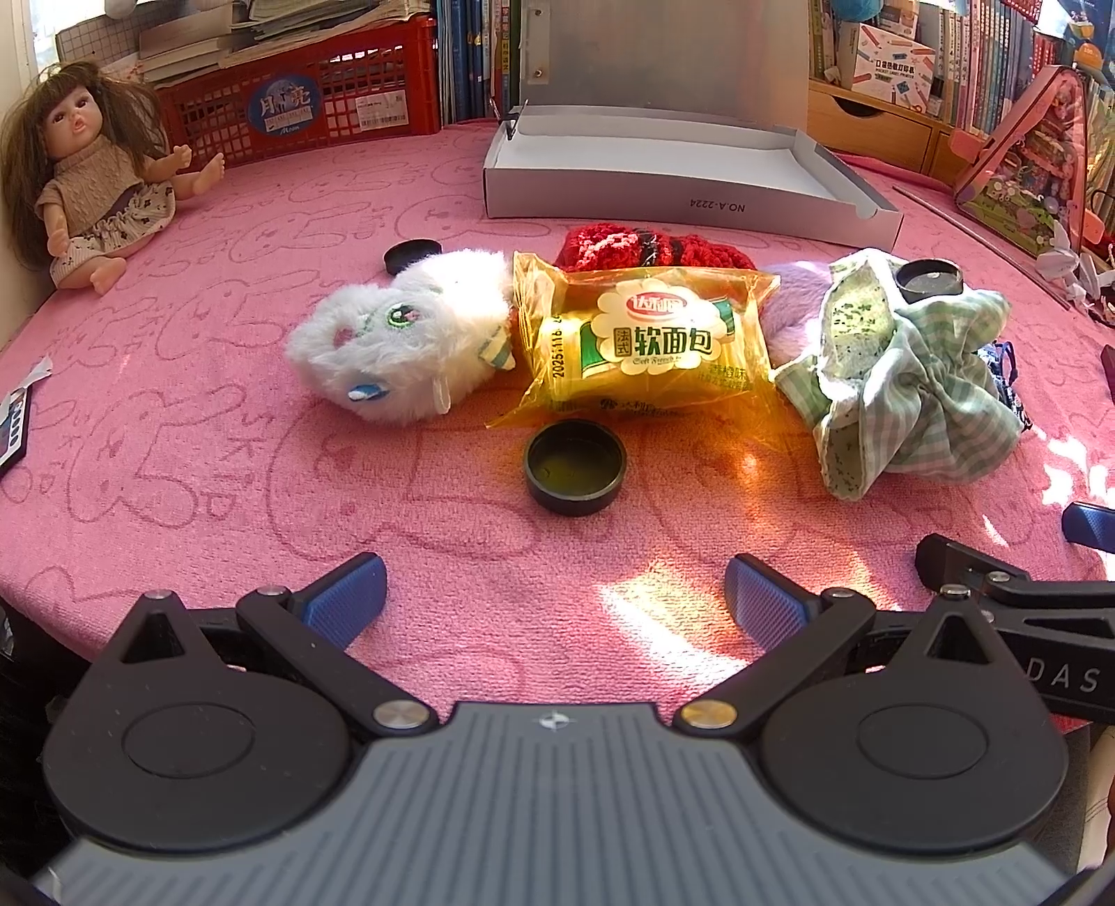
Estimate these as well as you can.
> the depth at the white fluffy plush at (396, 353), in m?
0.165 m
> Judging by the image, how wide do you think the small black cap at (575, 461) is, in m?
0.033 m
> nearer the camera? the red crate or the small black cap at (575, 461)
The small black cap
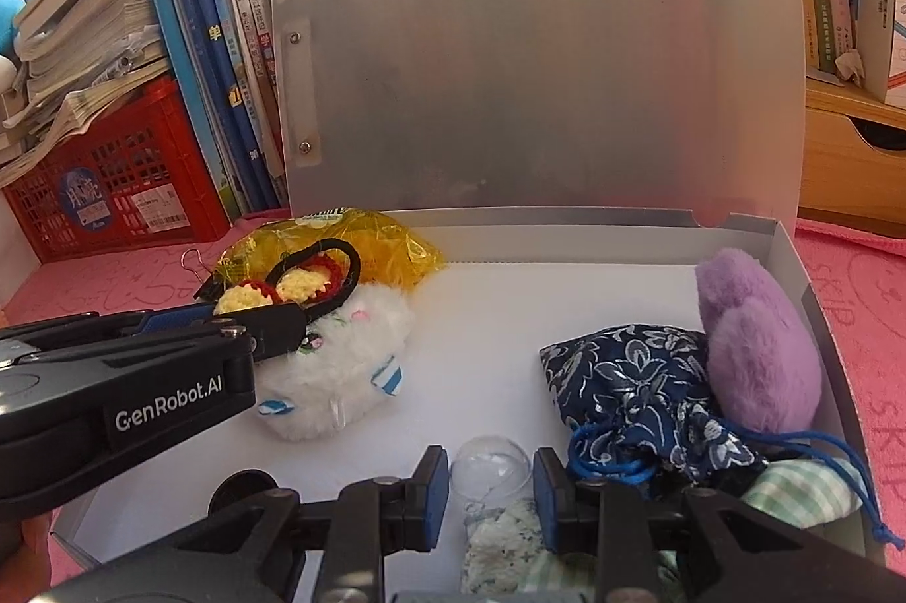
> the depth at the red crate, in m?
0.319 m
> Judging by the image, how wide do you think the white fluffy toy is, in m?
0.042 m
